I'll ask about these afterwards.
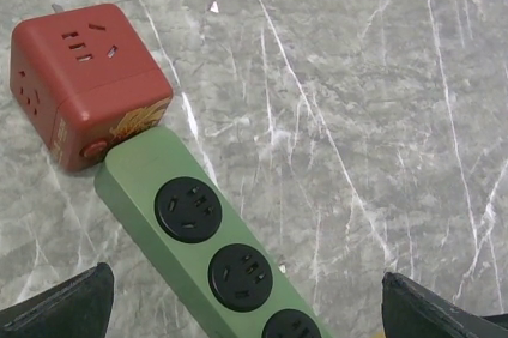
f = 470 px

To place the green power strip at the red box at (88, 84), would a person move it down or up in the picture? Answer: up
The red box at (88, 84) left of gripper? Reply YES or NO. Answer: YES
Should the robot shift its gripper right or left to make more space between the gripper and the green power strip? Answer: right
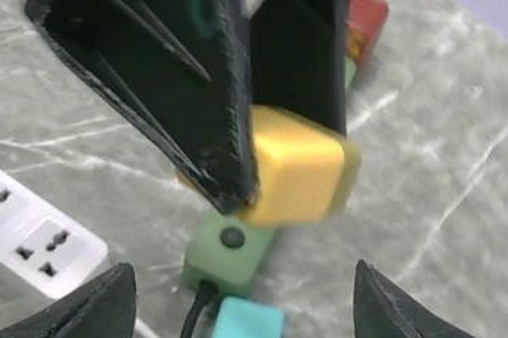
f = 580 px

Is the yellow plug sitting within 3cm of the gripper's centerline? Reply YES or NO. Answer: YES
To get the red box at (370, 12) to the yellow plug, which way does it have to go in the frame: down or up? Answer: down
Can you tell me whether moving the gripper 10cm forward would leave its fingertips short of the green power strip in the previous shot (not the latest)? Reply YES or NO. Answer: NO
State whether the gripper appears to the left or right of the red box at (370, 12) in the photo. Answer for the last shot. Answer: left
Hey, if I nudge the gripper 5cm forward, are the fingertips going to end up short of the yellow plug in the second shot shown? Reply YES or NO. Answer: NO
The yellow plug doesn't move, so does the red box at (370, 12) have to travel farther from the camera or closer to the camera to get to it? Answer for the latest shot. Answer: closer
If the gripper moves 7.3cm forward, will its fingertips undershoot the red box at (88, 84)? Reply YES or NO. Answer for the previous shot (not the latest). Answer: YES
